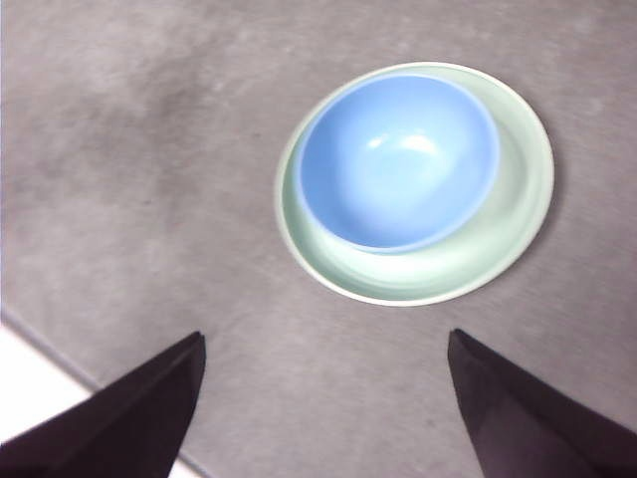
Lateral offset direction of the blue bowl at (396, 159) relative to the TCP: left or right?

Looks like right.

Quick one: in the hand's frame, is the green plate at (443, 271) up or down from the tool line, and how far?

Go 6.7 centimetres down.

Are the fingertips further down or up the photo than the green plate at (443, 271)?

In the photo, the fingertips appear further down.

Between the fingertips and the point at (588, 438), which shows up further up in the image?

The fingertips are further up in the image.

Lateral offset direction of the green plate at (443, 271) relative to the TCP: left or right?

Looks like right.

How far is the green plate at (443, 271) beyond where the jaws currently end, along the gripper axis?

18.8 centimetres.

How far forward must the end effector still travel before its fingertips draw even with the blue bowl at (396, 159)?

26.8 centimetres in the pointing direction.

